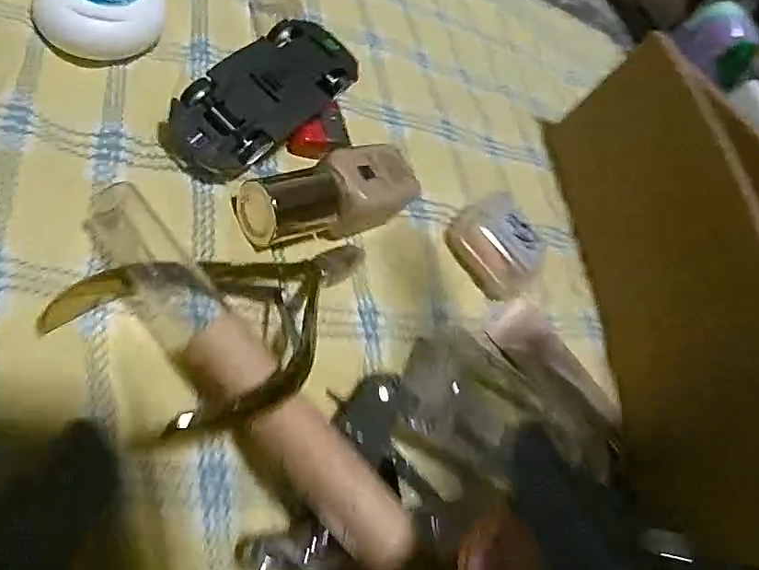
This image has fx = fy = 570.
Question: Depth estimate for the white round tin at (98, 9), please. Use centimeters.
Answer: 15.8 centimeters.

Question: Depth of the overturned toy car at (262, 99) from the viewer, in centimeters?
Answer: 16.5 centimeters.

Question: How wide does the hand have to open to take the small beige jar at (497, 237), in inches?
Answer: 1.5 inches.

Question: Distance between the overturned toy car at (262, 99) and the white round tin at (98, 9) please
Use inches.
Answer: 2.4 inches.

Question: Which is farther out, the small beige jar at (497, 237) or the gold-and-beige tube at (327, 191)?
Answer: The small beige jar.

